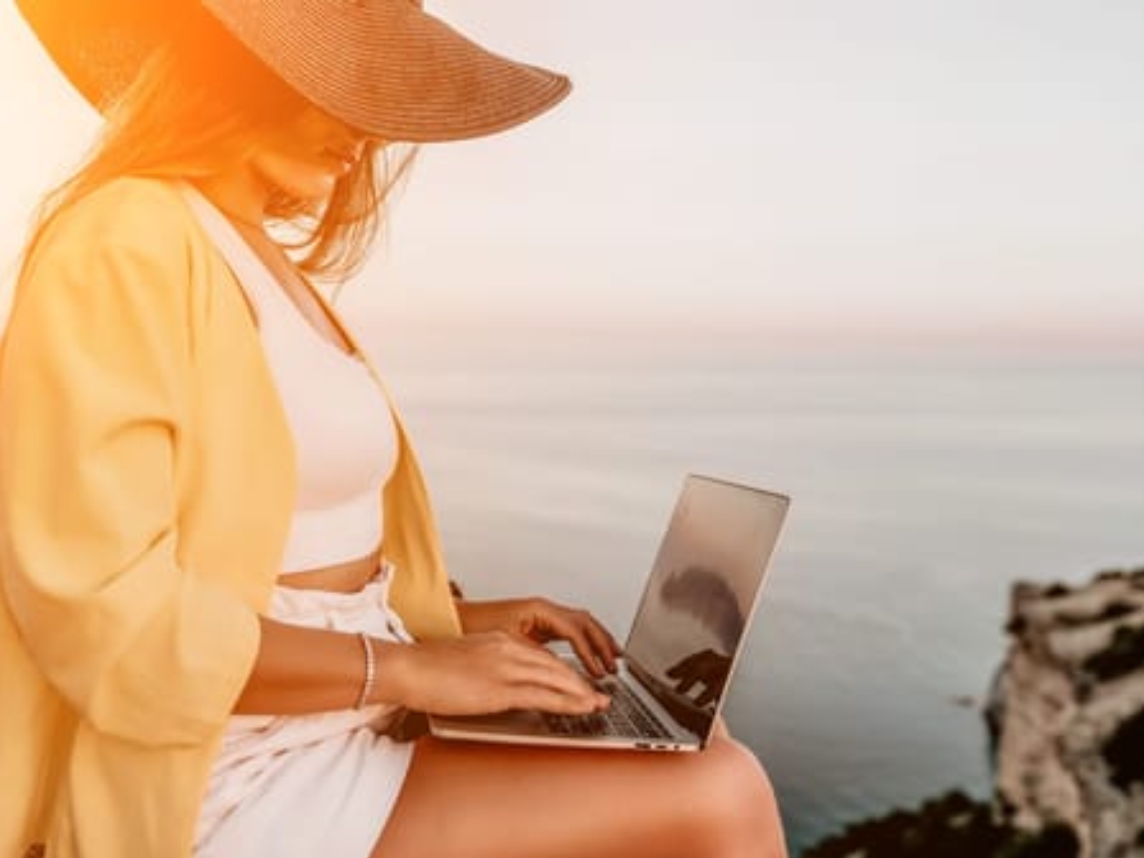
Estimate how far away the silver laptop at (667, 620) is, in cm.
111.8
